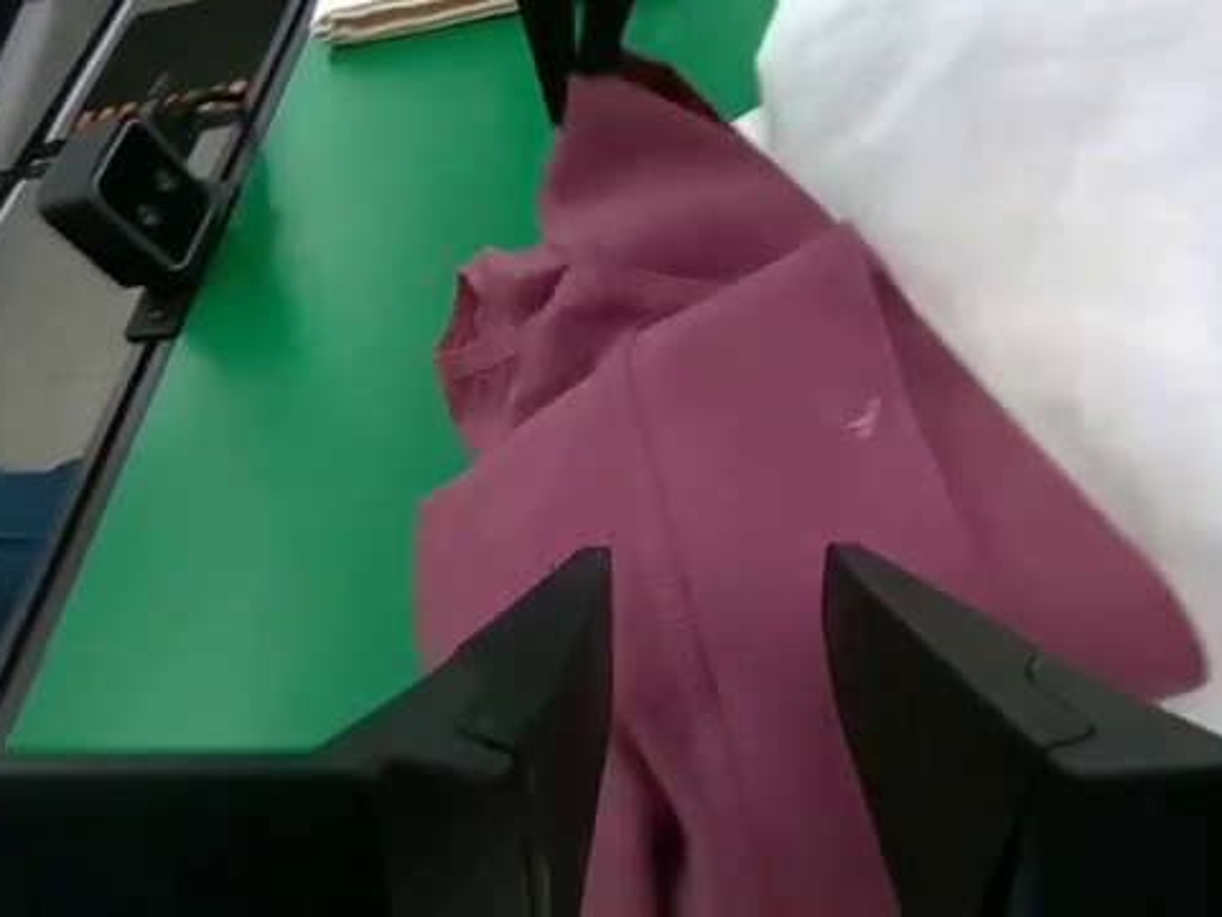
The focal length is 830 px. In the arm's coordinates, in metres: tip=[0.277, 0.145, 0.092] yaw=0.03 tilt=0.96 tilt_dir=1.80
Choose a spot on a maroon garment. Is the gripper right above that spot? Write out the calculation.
Maroon garment: pixel (719, 408)
Going straight down, the gripper lands at: (740, 660)
Offset right in the picture ≈ -0.001 m
Offset up in the picture ≈ 0.046 m
Picture right, in the arm's axes = (cos(yaw), sin(yaw)) = (cos(0.03), sin(0.03)) = (1.000, 0.030)
Picture up, in the arm's axes = (-sin(yaw), cos(yaw)) = (-0.030, 1.000)
Move = offset right * picture right + offset up * picture up = -0.001 * (1.000, 0.030) + 0.046 * (-0.030, 1.000) = (-0.002, 0.046) m
Goal = tip + move = (0.277, 0.145) + (-0.002, 0.046) = (0.275, 0.191) m
Distance to move = sqrt((-0.002)^2 + 0.046^2) = 0.046 m
Lined up (within 0.02 m)? 0.046 >= 0.02, so no
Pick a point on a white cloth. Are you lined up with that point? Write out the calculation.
White cloth: pixel (1136, 177)
Going straight down, the gripper lands at: (740, 660)
Offset right in the picture ≈ 0.088 m
Offset up in the picture ≈ 0.100 m
Picture right, in the arm's axes = (cos(yaw), sin(yaw)) = (cos(0.03), sin(0.03)) = (1.000, 0.030)
Picture up, in the arm's axes = (-sin(yaw), cos(yaw)) = (-0.030, 1.000)
Move = offset right * picture right + offset up * picture up = 0.088 * (1.000, 0.030) + 0.100 * (-0.030, 1.000) = (0.085, 0.103) m
Goal = tip + move = (0.277, 0.145) + (0.085, 0.103) = (0.362, 0.248) m
Distance to move = sqrt(0.085^2 + 0.103^2) = 0.134 m
Lined up (within 0.02 m)? 0.134 >= 0.02, so no
